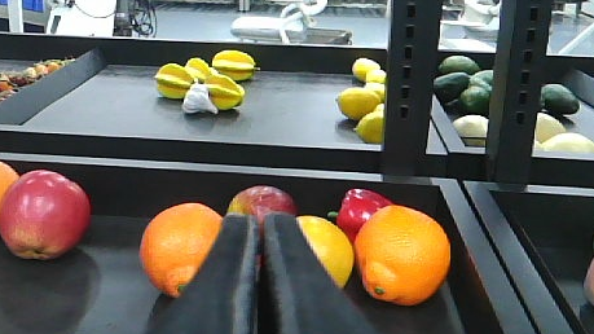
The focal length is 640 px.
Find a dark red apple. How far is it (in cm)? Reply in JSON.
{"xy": [44, 209], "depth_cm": 67.5}
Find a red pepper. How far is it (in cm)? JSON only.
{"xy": [360, 202], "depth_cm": 71.1}
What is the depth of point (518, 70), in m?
0.739
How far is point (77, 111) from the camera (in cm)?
122.4
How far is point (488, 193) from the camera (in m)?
0.737
